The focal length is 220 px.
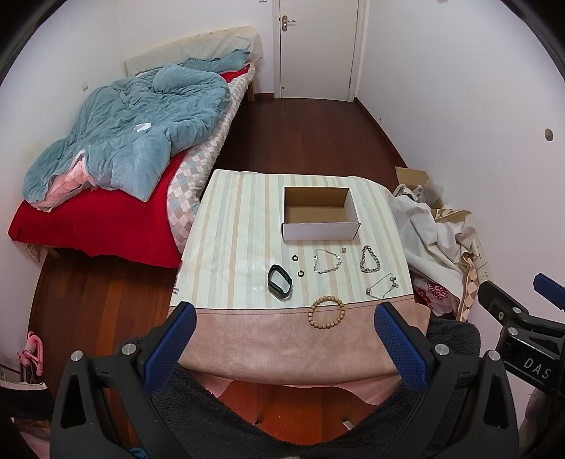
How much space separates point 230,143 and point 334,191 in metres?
1.33

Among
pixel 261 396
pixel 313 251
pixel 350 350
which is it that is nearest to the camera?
pixel 350 350

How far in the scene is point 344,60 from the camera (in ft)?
5.58

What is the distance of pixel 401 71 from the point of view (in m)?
1.06

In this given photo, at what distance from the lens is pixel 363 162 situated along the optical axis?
1.46 metres

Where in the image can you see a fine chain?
(382,286)

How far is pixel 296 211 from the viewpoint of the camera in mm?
590

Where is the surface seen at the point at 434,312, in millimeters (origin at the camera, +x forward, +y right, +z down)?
(814, 721, 350)

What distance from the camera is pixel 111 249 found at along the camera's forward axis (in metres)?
0.71

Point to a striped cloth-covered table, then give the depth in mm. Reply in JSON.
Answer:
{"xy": [233, 230], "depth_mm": 558}

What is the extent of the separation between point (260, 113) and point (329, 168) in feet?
3.54

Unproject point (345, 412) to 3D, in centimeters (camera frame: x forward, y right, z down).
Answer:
(62.5, 24.3, 68.2)

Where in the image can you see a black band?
[280,281]

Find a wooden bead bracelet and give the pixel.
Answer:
[327, 313]

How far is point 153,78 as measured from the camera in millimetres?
1284

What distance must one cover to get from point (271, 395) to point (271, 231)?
0.63 m

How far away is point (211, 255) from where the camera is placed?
0.52 meters

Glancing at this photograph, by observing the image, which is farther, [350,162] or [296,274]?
[350,162]

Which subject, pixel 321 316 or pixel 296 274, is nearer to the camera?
pixel 321 316

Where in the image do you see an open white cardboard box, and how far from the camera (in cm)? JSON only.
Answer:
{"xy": [320, 216], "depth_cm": 58.1}

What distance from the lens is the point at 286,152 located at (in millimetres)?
1503

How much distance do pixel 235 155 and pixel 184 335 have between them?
5.139ft

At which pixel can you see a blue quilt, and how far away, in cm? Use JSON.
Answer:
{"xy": [134, 127], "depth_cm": 73.6}
